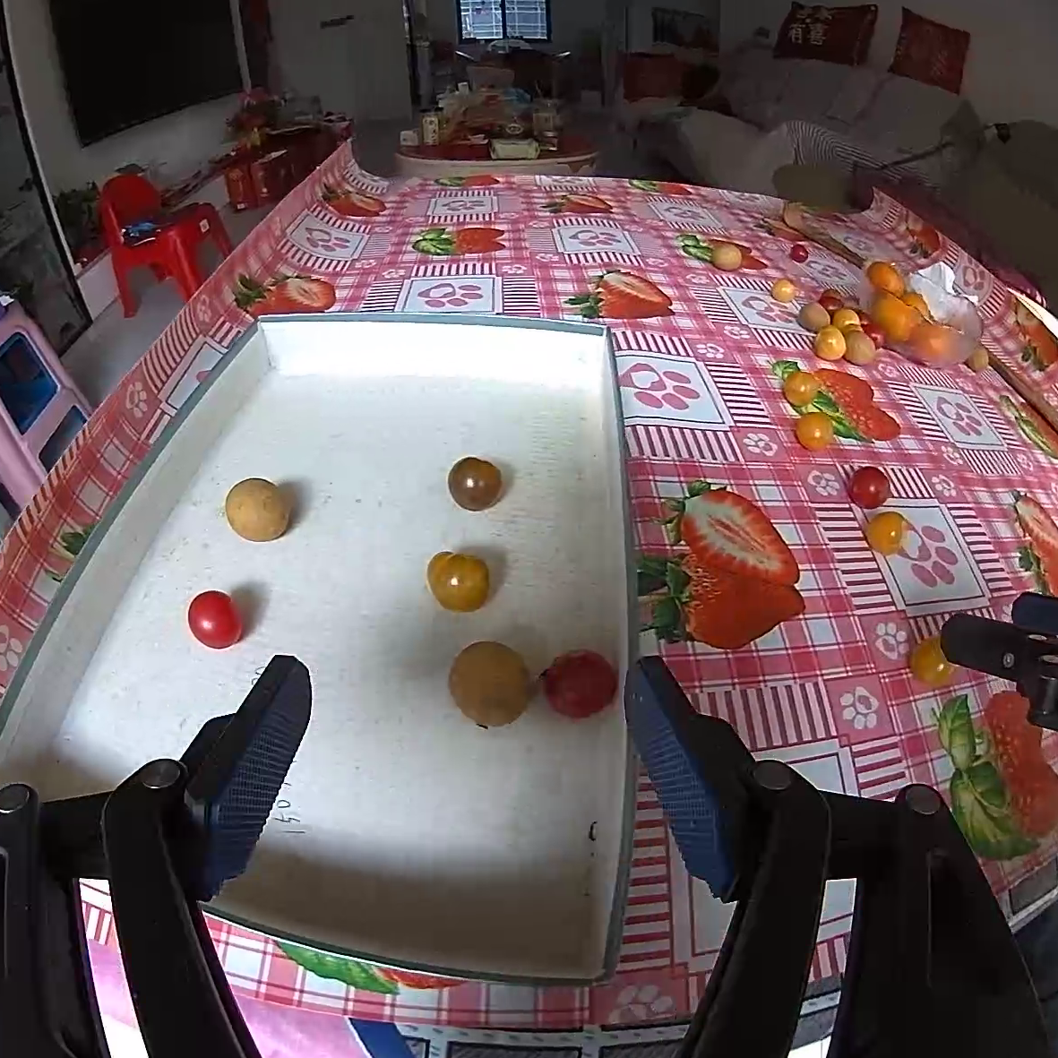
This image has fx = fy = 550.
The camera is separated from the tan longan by 212 mm.
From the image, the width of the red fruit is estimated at 23 mm.
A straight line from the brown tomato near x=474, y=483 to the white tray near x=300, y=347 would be 166 mm long.
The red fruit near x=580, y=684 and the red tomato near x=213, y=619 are 127 mm apart.
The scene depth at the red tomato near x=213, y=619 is 181 mm.
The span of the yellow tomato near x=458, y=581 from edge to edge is 23 mm.
